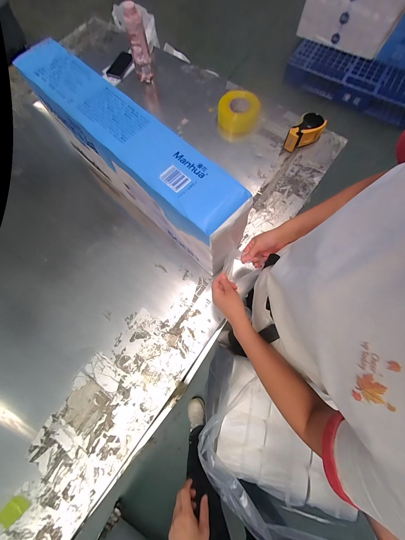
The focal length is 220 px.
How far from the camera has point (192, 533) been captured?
44.5 centimetres

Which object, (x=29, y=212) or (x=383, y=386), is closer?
(x=383, y=386)

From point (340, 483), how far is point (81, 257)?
79.2 centimetres

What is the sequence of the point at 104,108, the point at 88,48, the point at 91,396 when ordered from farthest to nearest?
the point at 88,48 > the point at 91,396 > the point at 104,108

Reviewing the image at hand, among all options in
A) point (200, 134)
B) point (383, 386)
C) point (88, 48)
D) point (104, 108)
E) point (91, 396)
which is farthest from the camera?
point (88, 48)

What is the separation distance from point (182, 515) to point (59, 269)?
723 mm

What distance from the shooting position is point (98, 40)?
110.5 centimetres

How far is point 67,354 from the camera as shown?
2.132 ft

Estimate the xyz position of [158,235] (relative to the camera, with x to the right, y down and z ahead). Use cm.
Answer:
(-16.4, -13.0, 82.2)

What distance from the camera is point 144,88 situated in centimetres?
106.5

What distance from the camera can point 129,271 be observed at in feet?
2.35

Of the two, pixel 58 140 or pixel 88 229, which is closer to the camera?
pixel 88 229

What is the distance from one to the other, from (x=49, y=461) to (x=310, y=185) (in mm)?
1191

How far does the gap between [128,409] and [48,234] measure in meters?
0.64

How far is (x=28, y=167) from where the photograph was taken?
860mm

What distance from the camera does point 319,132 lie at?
0.86m

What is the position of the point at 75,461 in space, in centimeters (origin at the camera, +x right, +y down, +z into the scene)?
(-33.5, 50.7, 58.0)

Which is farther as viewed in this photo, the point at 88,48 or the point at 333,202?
the point at 88,48

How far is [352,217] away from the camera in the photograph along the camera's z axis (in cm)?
25.5

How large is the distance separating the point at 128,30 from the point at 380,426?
133.4 cm

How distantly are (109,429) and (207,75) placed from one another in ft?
4.89

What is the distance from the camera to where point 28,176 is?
834mm

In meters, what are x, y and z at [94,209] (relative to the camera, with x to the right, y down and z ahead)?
(-0.409, -0.230, 0.829)
